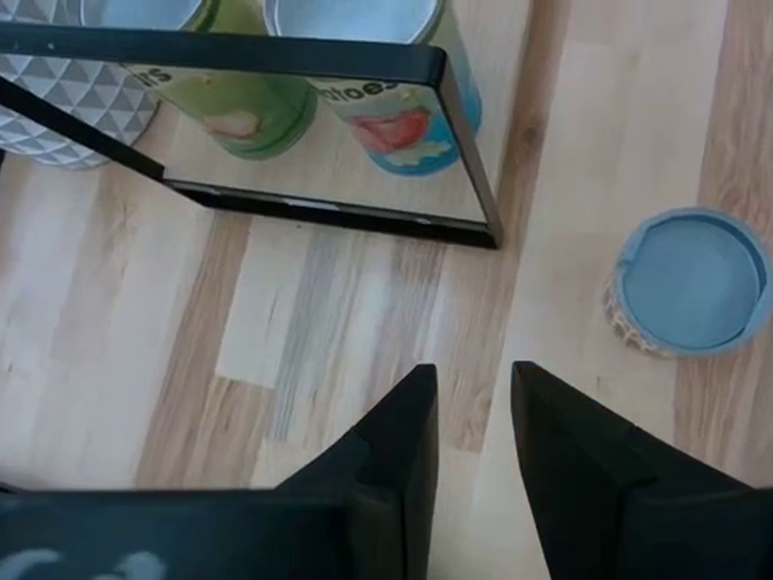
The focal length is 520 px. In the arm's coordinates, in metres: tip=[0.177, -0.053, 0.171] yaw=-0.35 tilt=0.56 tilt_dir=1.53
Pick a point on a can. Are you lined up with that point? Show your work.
Can: at (393, 115)
Spot straight below the gripper: (508, 391)
Offset right in the image ~ -0.039 m
Offset up in the image ~ 0.110 m
Image right, in the arm's axes = (cos(yaw), sin(yaw)) = (cos(-0.35), sin(-0.35)) = (0.939, -0.343)
Image up, in the arm's axes = (-sin(yaw), cos(yaw)) = (0.343, 0.939)
Move = offset right * image right + offset up * image up = -0.039 * (0.939, -0.343) + 0.110 * (0.343, 0.939) = (0.001, 0.117) m
Target = tip + move = (0.177, -0.053) + (0.001, 0.117) = (0.178, 0.064) m
Distance to move = sqrt(0.001**2 + 0.117**2) = 0.117 m
Lined up (within 0.02 m)? 0.117 >= 0.02, so no
